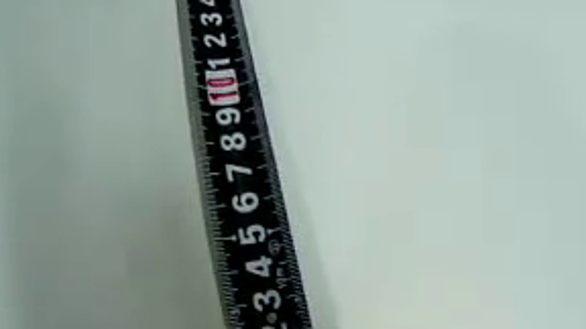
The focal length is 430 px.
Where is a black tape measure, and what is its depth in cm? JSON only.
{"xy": [257, 273], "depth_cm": 12.2}
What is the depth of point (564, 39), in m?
0.154
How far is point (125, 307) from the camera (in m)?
0.134
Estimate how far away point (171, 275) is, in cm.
13.6
